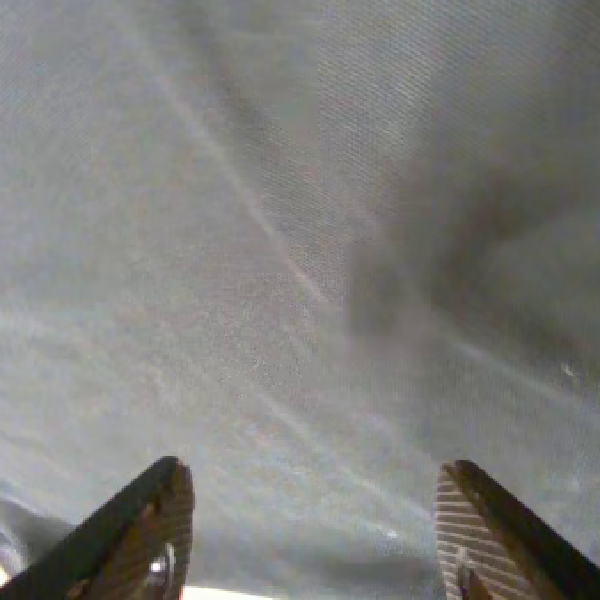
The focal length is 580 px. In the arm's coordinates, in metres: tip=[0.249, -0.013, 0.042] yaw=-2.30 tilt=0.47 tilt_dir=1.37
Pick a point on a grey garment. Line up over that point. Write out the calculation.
Grey garment: at (320, 226)
Going straight down, the gripper lands at: (405, 302)
Gap right in the image ~ -0.022 m
Gap up in the image ~ 0.014 m
Image right, in the arm's axes = (cos(yaw), sin(yaw)) = (cos(-2.30), sin(-2.30)) = (-0.666, -0.746)
Image up, in the arm's axes = (-sin(yaw), cos(yaw)) = (0.746, -0.666)
Move = gap right * image right + gap up * image up = -0.022 * (-0.666, -0.746) + 0.014 * (0.746, -0.666) = (0.025, 0.007) m
Goal = tip + move = (0.249, -0.013) + (0.025, 0.007) = (0.274, -0.006) m
Distance to move = sqrt(0.025**2 + 0.007**2) = 0.026 m
Lined up already (within 0.02 m)? 0.026 >= 0.02, so no
